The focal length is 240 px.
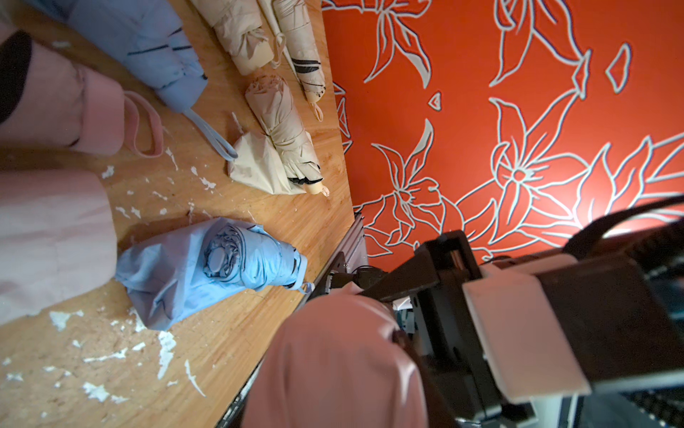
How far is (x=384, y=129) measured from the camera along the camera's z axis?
0.706 metres

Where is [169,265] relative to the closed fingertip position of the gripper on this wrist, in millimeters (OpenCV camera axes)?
(-143, -6, 98)

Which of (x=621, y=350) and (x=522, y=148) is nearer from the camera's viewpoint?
(x=621, y=350)

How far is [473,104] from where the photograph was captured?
0.615 meters

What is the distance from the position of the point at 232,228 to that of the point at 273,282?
0.091 metres

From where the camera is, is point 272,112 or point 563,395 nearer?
point 563,395

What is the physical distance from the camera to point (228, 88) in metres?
0.305

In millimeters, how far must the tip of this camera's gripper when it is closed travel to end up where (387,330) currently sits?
23

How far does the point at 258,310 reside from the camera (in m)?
0.338

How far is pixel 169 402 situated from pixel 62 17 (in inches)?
11.74

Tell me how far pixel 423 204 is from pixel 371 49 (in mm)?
435

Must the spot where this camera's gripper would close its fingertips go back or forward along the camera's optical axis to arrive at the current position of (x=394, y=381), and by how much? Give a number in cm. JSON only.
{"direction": "back", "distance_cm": 2.9}

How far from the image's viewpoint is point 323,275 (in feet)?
1.731

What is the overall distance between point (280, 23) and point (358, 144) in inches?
15.55

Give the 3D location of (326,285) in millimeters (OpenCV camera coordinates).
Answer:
(-43, 161, 526)

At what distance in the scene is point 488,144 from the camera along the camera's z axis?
24.88 inches

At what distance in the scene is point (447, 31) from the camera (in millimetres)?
584

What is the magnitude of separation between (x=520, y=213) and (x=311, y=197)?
57.8 cm

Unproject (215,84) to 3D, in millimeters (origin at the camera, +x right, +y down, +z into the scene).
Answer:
(-155, -136, 285)

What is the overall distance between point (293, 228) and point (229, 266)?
195 mm

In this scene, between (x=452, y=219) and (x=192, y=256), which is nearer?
(x=192, y=256)

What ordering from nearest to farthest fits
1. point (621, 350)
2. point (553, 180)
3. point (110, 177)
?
1. point (621, 350)
2. point (110, 177)
3. point (553, 180)

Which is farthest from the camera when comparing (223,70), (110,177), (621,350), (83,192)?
(223,70)

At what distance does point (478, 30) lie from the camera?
1.851 feet

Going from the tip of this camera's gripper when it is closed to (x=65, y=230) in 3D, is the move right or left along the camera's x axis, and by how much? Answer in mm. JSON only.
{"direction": "left", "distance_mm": 165}

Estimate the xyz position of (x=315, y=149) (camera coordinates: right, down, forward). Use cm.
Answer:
(-6.6, -11.6, 52.1)

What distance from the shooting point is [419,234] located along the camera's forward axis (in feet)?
2.541
